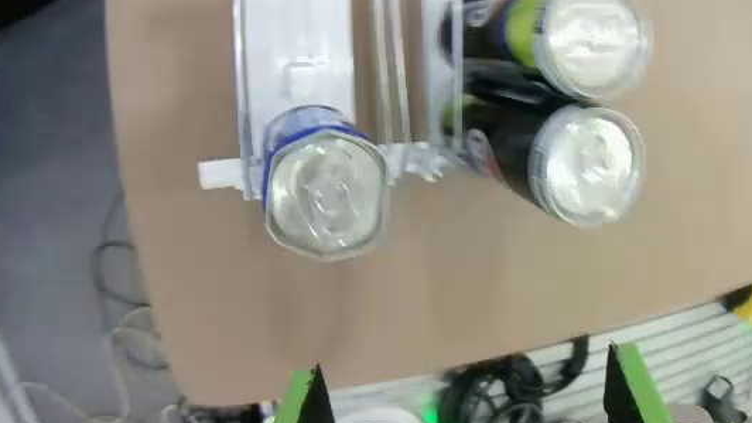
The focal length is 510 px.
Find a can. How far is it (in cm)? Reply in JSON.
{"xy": [325, 193], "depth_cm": 19.1}
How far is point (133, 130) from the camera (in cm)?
28.1
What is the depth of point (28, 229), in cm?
99.7
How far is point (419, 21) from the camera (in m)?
0.320
